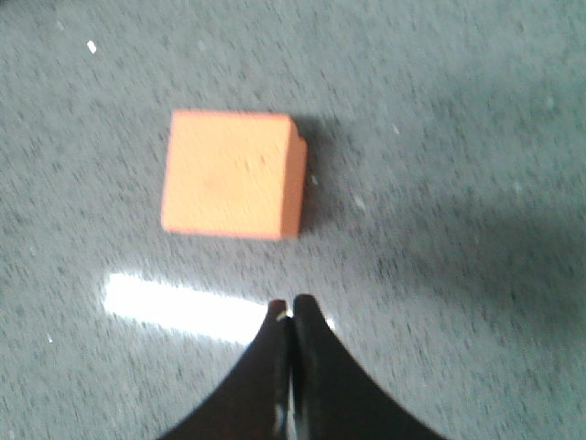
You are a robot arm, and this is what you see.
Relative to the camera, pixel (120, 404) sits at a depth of 27 cm.
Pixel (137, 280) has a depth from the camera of 27 cm.
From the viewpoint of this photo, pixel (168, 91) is 28 cm away.
